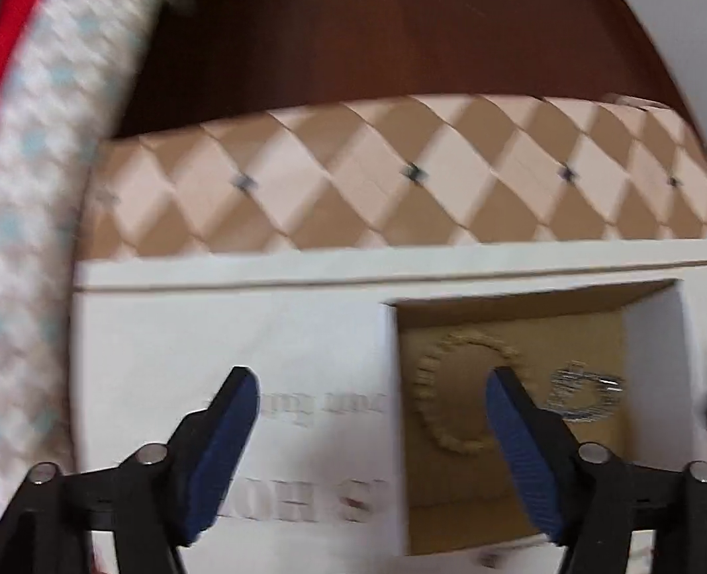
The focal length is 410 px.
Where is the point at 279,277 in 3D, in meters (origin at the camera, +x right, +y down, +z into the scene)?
(-0.048, -0.006, 0.257)

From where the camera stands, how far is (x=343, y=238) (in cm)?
26.2

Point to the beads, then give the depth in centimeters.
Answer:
[453, 391], 23.5 centimeters

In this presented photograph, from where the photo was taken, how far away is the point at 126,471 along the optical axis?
0.220 feet

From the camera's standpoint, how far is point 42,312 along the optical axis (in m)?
0.28

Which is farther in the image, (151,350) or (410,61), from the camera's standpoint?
(410,61)

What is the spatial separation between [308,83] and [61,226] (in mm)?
681

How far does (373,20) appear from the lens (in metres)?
0.87

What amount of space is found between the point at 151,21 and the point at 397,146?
42.8cm

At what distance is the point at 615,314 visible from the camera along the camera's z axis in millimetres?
240

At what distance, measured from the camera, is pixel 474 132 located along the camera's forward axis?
0.911 feet

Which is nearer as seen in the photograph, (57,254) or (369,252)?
(369,252)

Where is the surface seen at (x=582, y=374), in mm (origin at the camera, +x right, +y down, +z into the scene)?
(150, 60, 232)

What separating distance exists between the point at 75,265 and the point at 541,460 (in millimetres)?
391

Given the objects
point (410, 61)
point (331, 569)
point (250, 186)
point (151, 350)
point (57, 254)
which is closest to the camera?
point (331, 569)

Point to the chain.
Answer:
[586, 391]

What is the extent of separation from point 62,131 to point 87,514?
0.39 metres

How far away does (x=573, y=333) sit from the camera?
0.787ft

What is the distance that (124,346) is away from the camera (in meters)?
0.25
